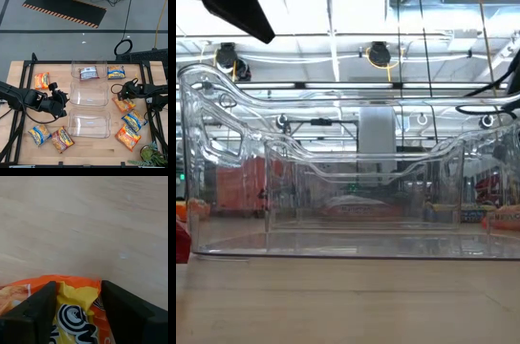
lateral correction for the orange packet at x=6, y=302: Left.
